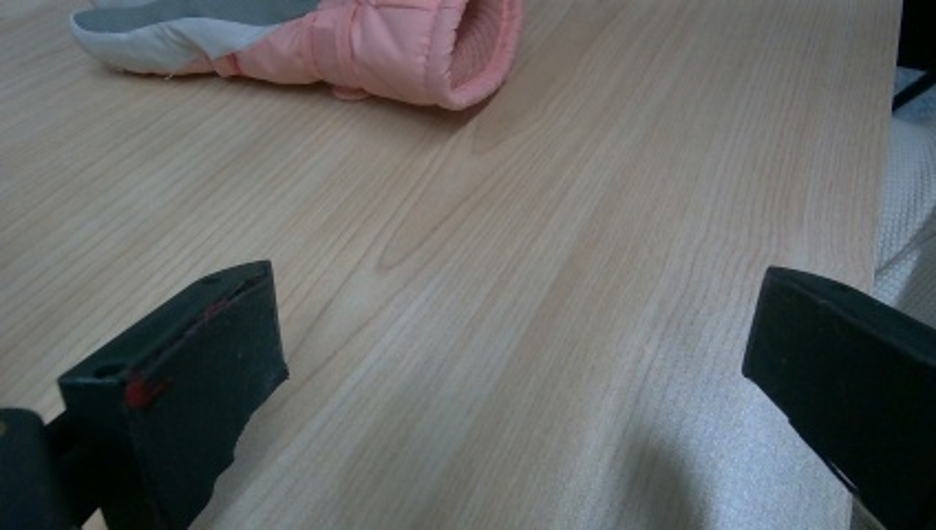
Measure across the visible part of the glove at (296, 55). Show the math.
Physical size ≈ 18.5 cm
Opposite edges: (91, 55), (513, 55)
Size in pixels = 513 − 91 = 422 px
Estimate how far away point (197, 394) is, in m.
0.067
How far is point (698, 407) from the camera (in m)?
0.116
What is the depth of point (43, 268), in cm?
15.2
